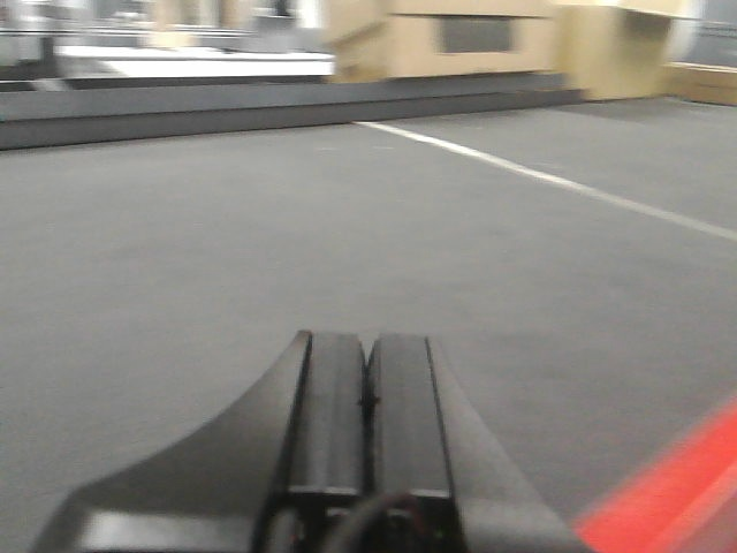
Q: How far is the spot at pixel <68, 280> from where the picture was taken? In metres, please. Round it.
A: Roughly 0.49 m
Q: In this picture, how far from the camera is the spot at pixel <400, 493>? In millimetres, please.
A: Roughly 76 mm
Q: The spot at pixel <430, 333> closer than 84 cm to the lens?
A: Yep
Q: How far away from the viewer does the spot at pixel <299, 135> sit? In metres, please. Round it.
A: Roughly 1.08 m
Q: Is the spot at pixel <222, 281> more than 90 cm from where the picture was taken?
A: Nope
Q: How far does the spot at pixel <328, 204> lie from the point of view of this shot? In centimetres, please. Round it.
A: Roughly 70 cm
